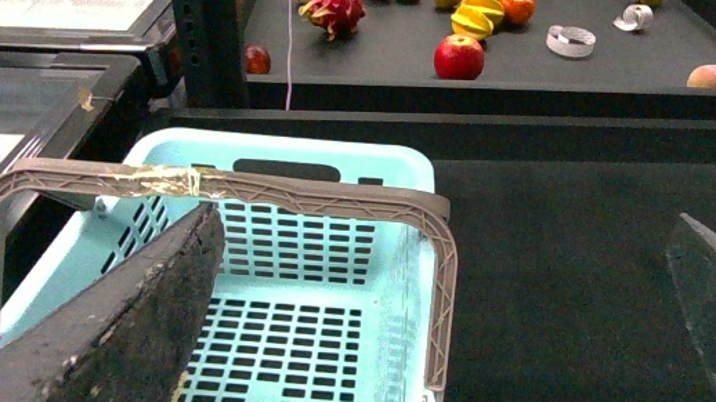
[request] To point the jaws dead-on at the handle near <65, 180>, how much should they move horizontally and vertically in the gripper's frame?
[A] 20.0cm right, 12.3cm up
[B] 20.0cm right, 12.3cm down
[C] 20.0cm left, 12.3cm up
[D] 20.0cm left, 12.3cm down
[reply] D
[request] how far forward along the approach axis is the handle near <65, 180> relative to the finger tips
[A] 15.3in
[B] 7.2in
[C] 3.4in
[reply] B
